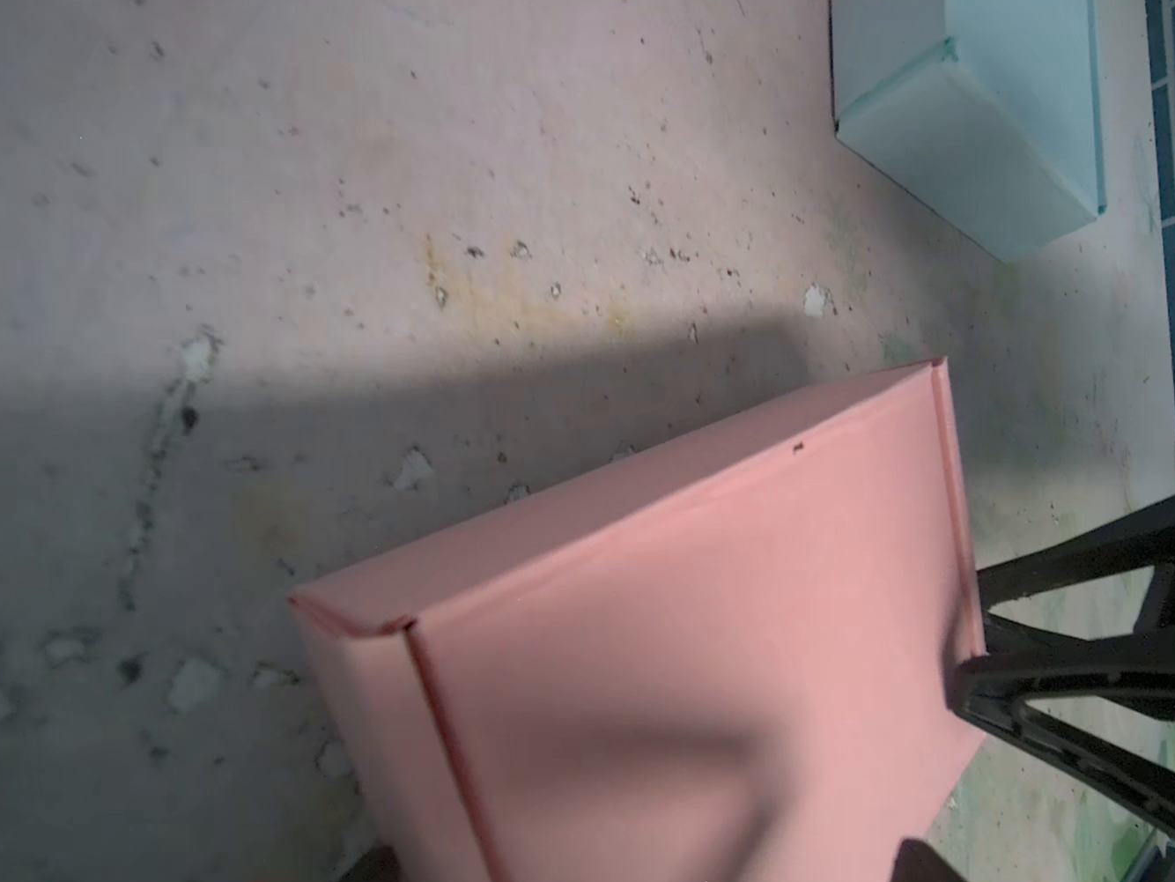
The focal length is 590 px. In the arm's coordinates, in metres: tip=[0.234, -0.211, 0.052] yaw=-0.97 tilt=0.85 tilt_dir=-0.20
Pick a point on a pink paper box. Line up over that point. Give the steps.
Pink paper box: at (656, 737)
Going straight down, the gripper lands at: (637, 872)
Error right in the picture ~ 0.000 m
Error up in the picture ~ 0.021 m
Picture right, in the arm's axes = (cos(yaw), sin(yaw)) = (cos(-0.97), sin(-0.97)) = (0.565, -0.825)
Picture up, in the arm's axes = (-sin(yaw), cos(yaw)) = (0.825, 0.565)
Move = error right * picture right + error up * picture up = 0.000 * (0.565, -0.825) + 0.021 * (0.825, 0.565) = (0.017, 0.012) m
New position = tip + move = (0.234, -0.211) + (0.017, 0.012) = (0.251, -0.199) m
Distance to move = sqrt(0.017**2 + 0.012**2) = 0.021 m
Lined up already (within 0.02 m)? 0.021 >= 0.02, so no
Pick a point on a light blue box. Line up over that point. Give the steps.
Light blue box: at (967, 72)
Going straight down, the gripper lands at: (637, 872)
Error right in the picture ~ 0.131 m
Error up in the picture ~ 0.194 m
Picture right, in the arm's axes = (cos(yaw), sin(yaw)) = (cos(-0.97), sin(-0.97)) = (0.565, -0.825)
Picture up, in the arm's axes = (-sin(yaw), cos(yaw)) = (0.825, 0.565)
Move = error right * picture right + error up * picture up = 0.131 * (0.565, -0.825) + 0.194 * (0.825, 0.565) = (0.234, 0.002) m
New position = tip + move = (0.234, -0.211) + (0.234, 0.002) = (0.468, -0.209) m
Distance to move = sqrt(0.234**2 + 0.002**2) = 0.234 m
Lined up already (within 0.02 m)? 0.234 >= 0.02, so no
